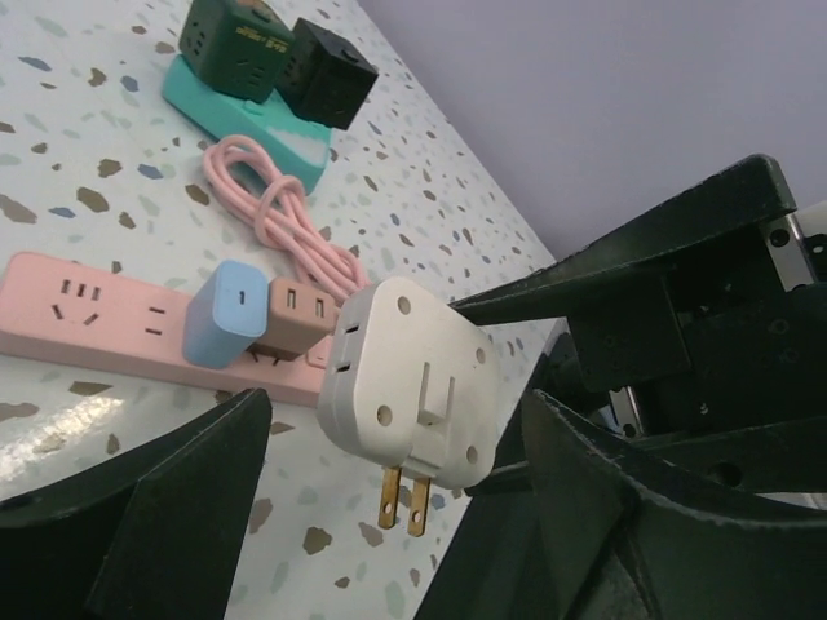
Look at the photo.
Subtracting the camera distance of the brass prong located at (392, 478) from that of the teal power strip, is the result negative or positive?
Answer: positive
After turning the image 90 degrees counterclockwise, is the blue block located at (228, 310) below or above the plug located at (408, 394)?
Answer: below
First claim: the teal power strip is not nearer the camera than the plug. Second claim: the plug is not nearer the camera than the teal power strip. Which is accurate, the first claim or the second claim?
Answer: the first claim
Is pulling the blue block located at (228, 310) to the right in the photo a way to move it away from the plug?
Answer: no
